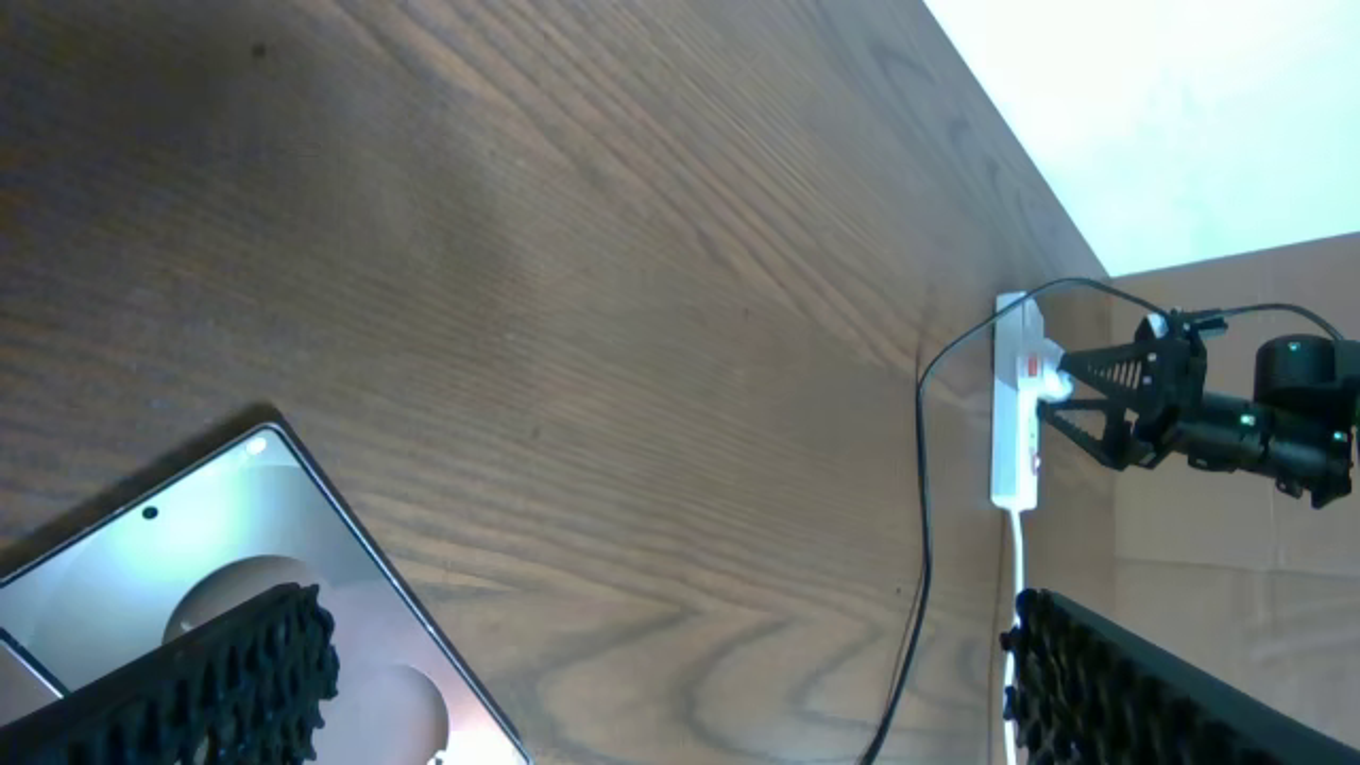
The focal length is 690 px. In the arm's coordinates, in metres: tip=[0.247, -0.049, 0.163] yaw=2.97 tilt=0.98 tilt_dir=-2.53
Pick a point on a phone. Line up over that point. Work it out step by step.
Phone: at (247, 528)
Spot straight below the gripper: (285, 552)
Offset right in the image ≈ -0.011 m
Offset up in the image ≈ 0.007 m
Image right, in the arm's axes = (cos(yaw), sin(yaw)) = (cos(2.97), sin(2.97)) = (-0.985, 0.171)
Image up, in the arm's axes = (-sin(yaw), cos(yaw)) = (-0.171, -0.985)
Move = offset right * image right + offset up * image up = -0.011 * (-0.985, 0.171) + 0.007 * (-0.171, -0.985) = (0.010, -0.009) m
New position = tip + move = (0.247, -0.049) + (0.010, -0.009) = (0.257, -0.058) m
Distance to move = sqrt(0.010^2 + (-0.009)^2) = 0.013 m
Lined up before the move (within 0.02 m)? 0.013 < 0.02, so yes
